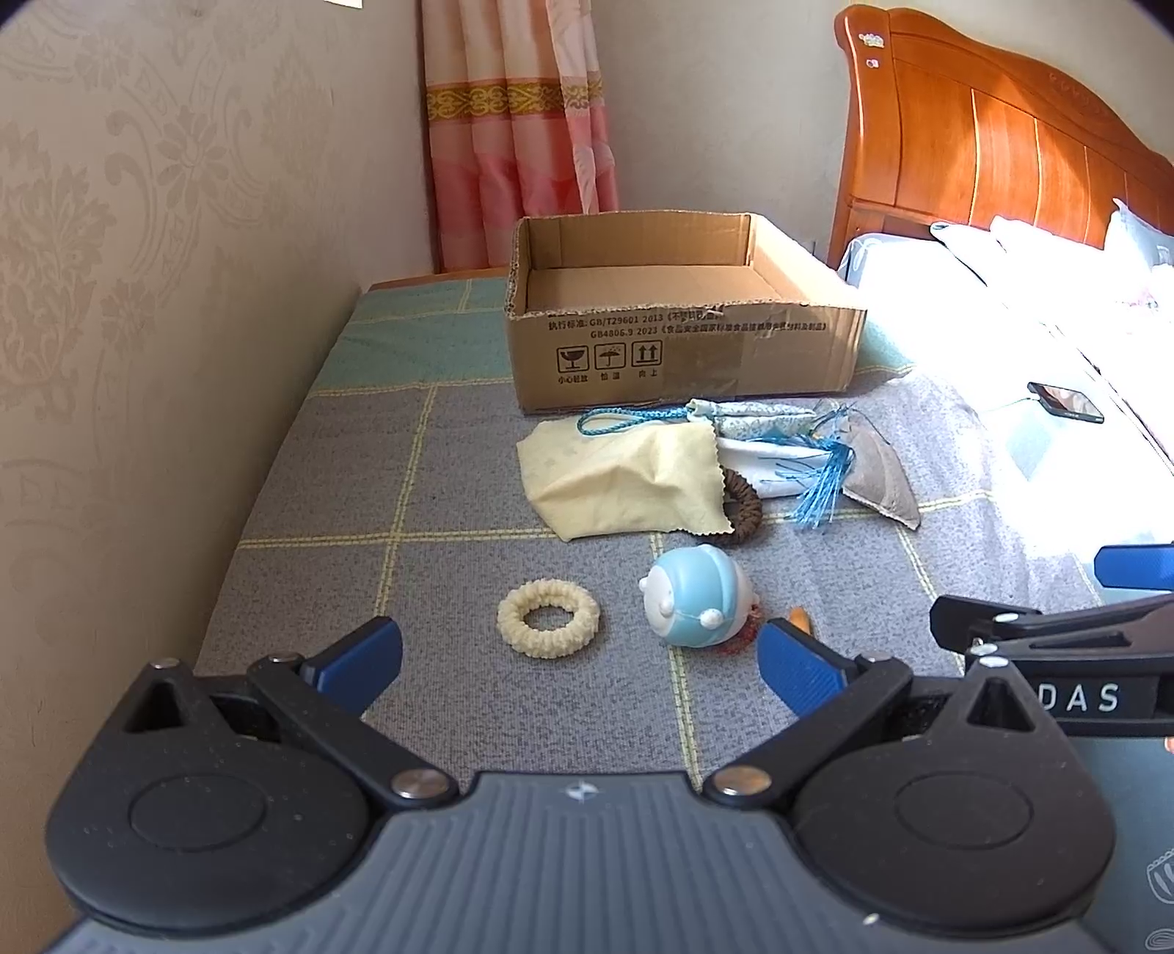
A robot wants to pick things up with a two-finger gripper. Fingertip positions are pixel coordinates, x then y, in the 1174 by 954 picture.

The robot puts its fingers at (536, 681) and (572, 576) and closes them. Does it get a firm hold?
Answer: Yes

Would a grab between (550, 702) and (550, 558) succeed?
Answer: Yes

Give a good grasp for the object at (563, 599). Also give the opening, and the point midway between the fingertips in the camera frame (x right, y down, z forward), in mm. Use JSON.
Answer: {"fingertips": [[507, 566], [599, 692]], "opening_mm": 84, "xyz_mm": [-15, 63, 253]}

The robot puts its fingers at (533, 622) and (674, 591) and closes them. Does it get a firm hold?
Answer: No

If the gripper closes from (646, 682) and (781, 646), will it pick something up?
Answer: No

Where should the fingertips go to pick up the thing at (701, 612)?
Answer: [[613, 595], [766, 631]]

